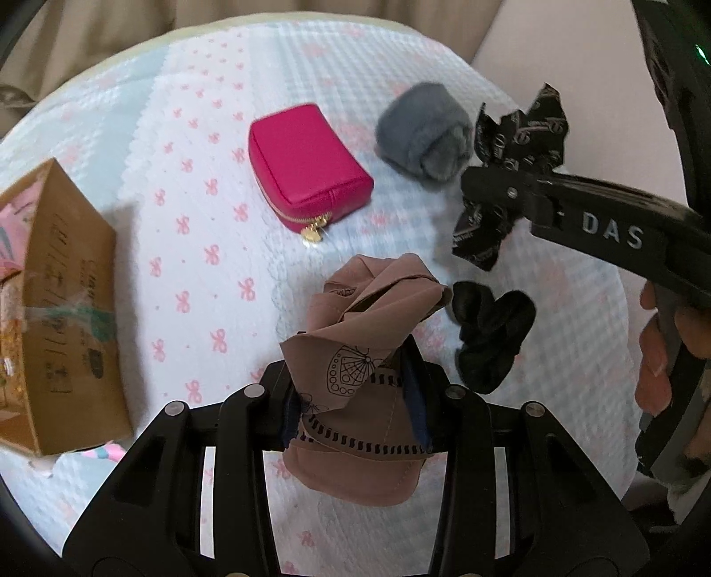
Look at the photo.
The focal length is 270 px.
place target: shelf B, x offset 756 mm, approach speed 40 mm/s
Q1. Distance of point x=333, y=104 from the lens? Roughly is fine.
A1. 8 inches

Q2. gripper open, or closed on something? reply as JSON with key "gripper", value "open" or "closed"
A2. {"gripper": "closed"}

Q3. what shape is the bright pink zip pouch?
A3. It's a boxy rectangle with rounded corners.

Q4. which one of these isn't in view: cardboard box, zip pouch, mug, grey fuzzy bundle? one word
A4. Mug

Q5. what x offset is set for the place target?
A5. The x offset is 756 mm.

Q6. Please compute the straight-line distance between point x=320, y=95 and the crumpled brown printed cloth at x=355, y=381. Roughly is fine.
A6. 10 inches

